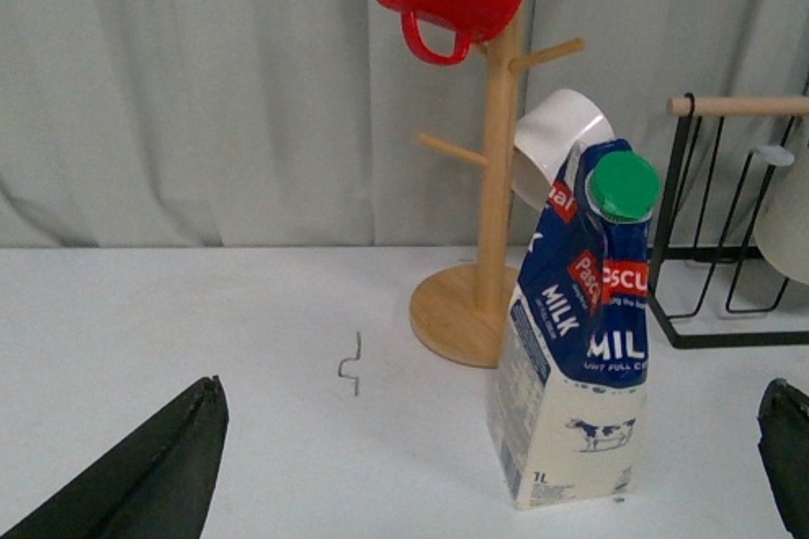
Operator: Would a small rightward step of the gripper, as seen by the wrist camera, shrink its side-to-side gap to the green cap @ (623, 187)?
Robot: Yes
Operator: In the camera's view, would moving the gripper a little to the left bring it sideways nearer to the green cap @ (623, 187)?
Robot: No
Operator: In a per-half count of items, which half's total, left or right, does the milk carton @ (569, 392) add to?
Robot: Right
